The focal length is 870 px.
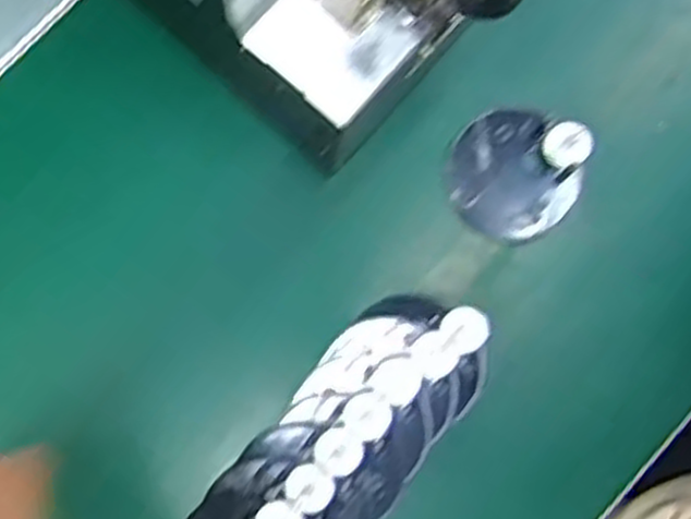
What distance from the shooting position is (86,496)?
41.1 centimetres

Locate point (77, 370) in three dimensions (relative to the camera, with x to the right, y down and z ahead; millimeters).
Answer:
(-130, 54, 422)

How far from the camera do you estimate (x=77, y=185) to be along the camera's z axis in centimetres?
42.5

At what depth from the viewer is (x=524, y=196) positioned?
0.415 metres

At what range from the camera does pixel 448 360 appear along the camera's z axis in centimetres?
39.0

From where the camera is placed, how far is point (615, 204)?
1.368 feet

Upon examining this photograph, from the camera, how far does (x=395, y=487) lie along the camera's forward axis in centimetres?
38.3

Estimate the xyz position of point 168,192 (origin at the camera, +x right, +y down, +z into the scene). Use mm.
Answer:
(-88, -33, 433)

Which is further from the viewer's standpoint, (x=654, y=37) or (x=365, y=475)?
(x=654, y=37)

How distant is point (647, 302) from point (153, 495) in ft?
0.831

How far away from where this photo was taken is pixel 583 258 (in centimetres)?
41.3

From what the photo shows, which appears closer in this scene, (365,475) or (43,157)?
(365,475)

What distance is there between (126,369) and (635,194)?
261 mm

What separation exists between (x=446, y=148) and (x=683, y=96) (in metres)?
0.122

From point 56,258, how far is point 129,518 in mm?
130

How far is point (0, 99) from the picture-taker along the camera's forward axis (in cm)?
41.4

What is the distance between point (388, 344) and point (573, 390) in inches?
3.83

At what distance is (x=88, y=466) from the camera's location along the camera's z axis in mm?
416

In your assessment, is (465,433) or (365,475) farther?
(465,433)

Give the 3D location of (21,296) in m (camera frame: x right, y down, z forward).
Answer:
(-0.157, 0.018, 0.417)

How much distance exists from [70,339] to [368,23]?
0.691 feet
